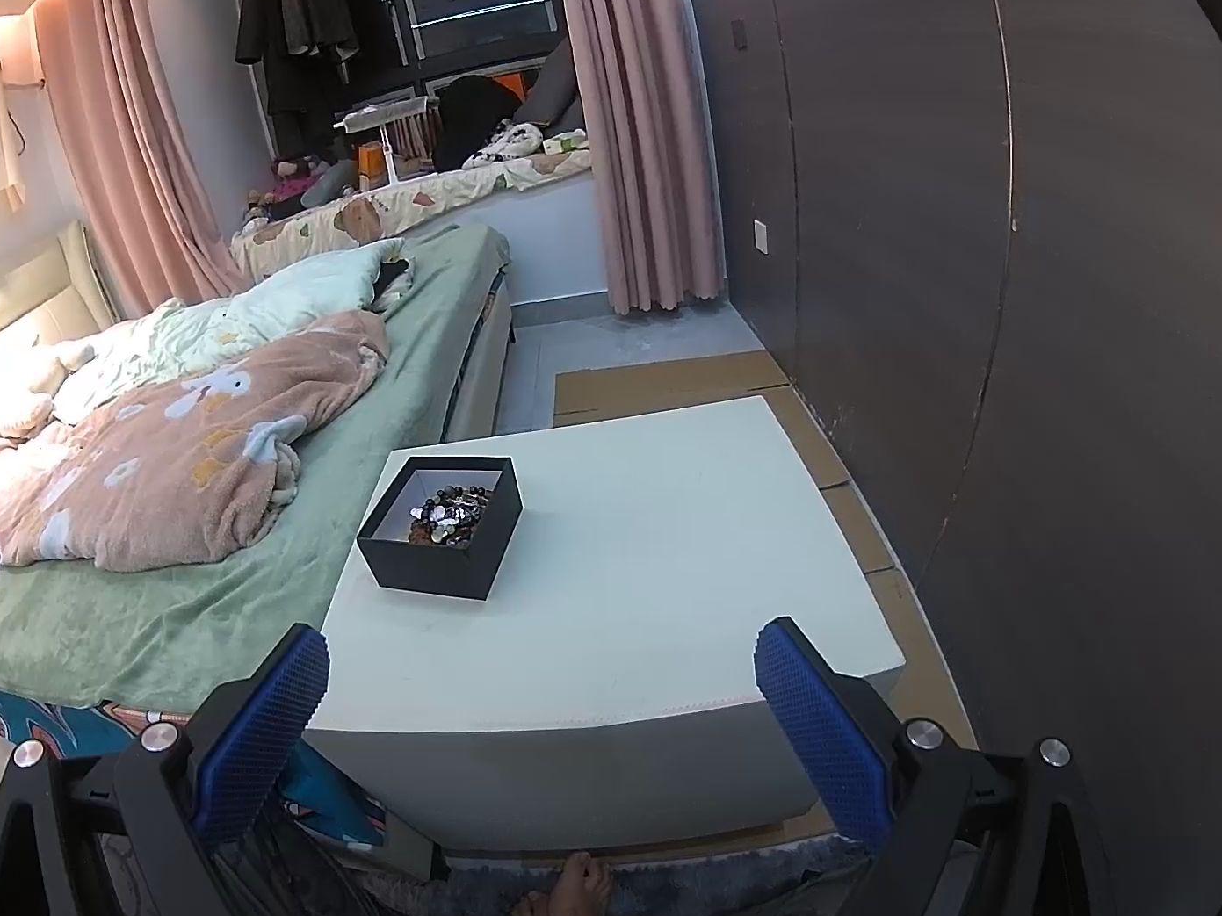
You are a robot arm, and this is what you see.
Prompt: How much is the distance from the pale green sheet located at (156, 645) to the black box located at (440, 570)? Report lengths in millimeters. Tell me briefly.
Response: 339 millimeters or so.

Prompt: width of the black box? Report lengths in millimeters. Answer in a sentence.
Response: That'd be about 127 millimeters.

Prompt: Tell me the distance from the camera to the pink blanket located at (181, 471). Report lengths in millimeters. Answer in a sentence.
Response: The depth is 559 millimeters.

Prompt: Let me know the depth of the black box. Report lengths in millimeters. Tell me briefly.
Response: About 423 millimeters.

